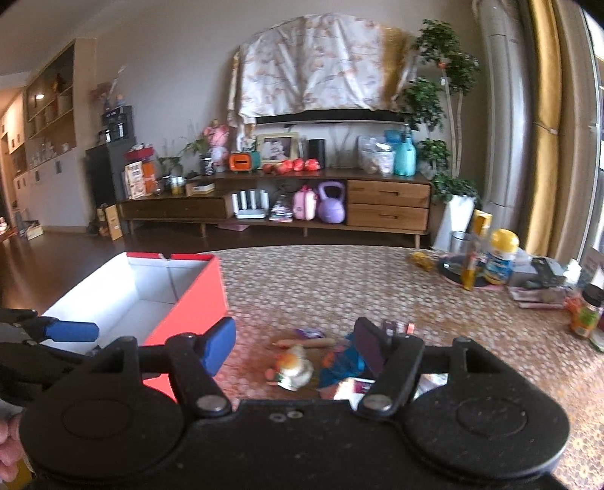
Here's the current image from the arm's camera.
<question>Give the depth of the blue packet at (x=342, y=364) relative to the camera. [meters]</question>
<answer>0.29 meters</answer>
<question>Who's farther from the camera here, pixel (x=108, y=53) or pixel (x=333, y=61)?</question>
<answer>pixel (x=108, y=53)</answer>
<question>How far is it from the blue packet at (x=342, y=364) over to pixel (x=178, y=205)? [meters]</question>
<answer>2.02 meters</answer>
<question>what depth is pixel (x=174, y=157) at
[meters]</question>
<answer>2.18 meters</answer>
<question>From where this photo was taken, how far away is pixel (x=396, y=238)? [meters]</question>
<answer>1.78 meters</answer>
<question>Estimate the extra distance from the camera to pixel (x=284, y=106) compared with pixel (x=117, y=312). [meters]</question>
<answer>1.30 meters</answer>
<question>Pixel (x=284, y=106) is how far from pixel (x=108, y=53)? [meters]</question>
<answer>2.17 meters</answer>
